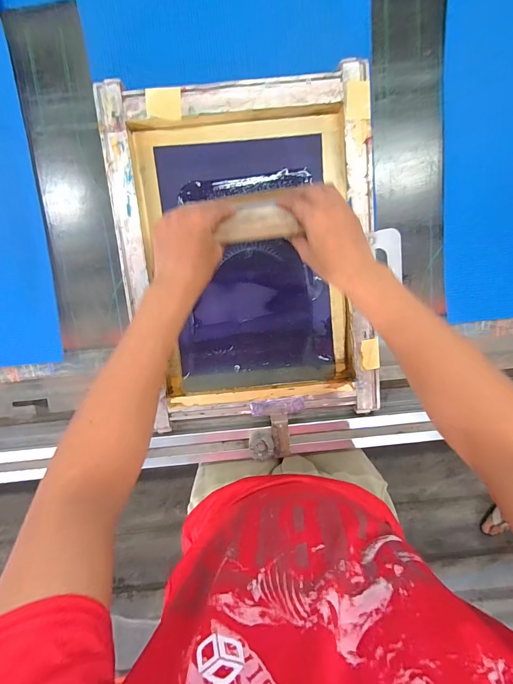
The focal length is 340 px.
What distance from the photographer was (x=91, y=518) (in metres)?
0.282

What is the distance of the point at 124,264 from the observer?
19.71 inches

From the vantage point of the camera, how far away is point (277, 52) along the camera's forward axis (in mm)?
546

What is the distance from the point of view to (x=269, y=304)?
539mm

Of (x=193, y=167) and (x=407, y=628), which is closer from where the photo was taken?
(x=407, y=628)

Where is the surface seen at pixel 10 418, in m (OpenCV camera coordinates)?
(-0.418, 0.130, 0.580)

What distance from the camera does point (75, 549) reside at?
26.8cm

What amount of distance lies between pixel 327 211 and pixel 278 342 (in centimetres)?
22.4

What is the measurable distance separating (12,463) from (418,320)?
68.7 cm

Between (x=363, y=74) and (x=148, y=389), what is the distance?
49.3 centimetres

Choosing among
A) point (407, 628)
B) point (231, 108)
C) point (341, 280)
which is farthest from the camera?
point (231, 108)

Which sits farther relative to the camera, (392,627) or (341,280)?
(341,280)

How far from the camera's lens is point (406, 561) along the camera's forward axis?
29.1 centimetres

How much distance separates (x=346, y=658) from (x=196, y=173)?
1.827 feet

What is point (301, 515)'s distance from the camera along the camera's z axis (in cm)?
37.2

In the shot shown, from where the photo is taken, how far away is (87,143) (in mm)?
494

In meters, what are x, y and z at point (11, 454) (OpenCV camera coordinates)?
(-0.428, 0.196, 0.597)

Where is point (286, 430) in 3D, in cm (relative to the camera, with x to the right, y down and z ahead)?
(4.7, 13.9, 53.8)

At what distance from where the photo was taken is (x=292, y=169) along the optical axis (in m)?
0.505

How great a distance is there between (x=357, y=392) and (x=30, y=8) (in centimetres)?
68.8

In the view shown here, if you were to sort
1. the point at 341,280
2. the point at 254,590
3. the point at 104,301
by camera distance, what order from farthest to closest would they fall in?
the point at 104,301 → the point at 341,280 → the point at 254,590

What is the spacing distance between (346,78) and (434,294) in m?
0.331

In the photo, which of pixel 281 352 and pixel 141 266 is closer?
pixel 141 266
